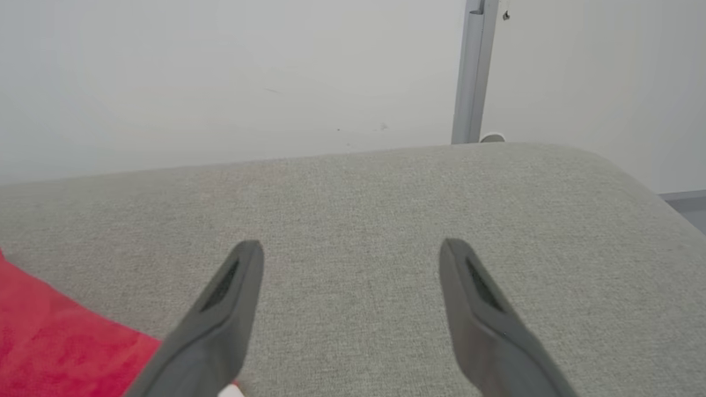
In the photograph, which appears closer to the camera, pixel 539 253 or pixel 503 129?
pixel 539 253

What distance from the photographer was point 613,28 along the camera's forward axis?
0.66 metres

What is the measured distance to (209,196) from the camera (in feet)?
1.27

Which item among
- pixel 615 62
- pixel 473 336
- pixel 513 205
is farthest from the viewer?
pixel 615 62

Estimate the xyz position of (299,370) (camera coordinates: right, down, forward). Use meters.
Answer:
(-0.029, 0.095, 0.246)

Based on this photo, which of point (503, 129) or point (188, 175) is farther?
point (503, 129)

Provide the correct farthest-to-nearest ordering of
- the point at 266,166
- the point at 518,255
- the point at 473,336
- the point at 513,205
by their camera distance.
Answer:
the point at 266,166, the point at 513,205, the point at 518,255, the point at 473,336

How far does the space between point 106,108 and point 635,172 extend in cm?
89.8

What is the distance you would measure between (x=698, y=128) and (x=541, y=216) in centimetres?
66.2

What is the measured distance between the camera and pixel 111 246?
1.081 ft

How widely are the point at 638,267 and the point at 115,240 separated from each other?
1.266 ft

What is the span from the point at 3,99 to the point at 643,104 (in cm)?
96.5

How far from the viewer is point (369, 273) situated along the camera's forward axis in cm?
30.6

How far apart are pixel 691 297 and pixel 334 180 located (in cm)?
27.8

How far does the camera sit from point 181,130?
589mm

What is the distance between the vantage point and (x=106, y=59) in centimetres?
52.0

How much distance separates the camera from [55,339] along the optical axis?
0.21 metres

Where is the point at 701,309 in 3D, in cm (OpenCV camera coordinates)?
(22.1, 7.0, 28.2)

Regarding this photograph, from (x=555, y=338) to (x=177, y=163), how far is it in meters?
0.52

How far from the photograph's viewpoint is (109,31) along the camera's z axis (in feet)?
1.65

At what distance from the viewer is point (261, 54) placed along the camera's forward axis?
1.804 feet

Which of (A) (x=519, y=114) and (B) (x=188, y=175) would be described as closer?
(B) (x=188, y=175)

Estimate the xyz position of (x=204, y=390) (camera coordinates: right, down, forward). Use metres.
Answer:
(-0.027, 0.035, 0.081)
